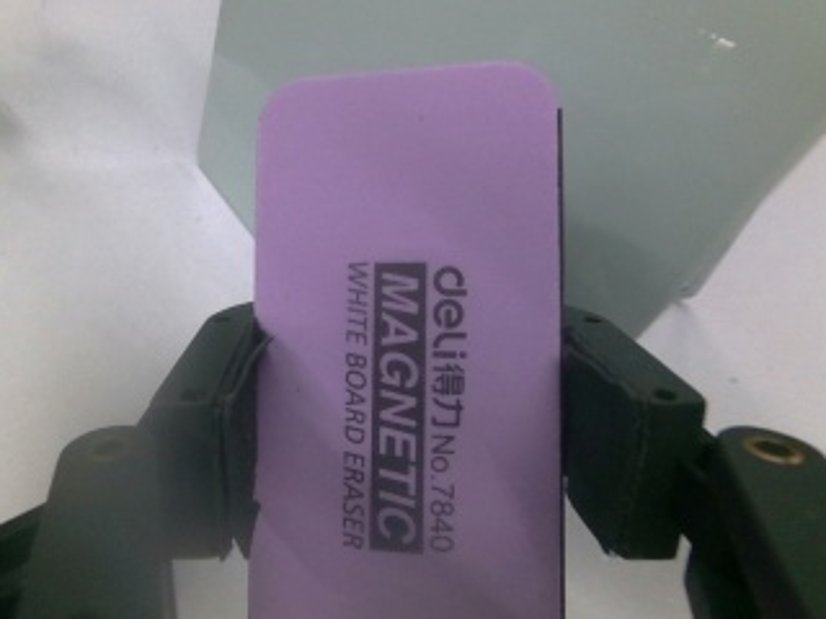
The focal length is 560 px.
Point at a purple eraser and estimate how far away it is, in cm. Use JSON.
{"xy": [409, 194], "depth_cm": 8.0}
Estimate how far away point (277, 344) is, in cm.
8.1
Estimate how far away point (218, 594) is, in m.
0.17
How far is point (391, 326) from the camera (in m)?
0.08
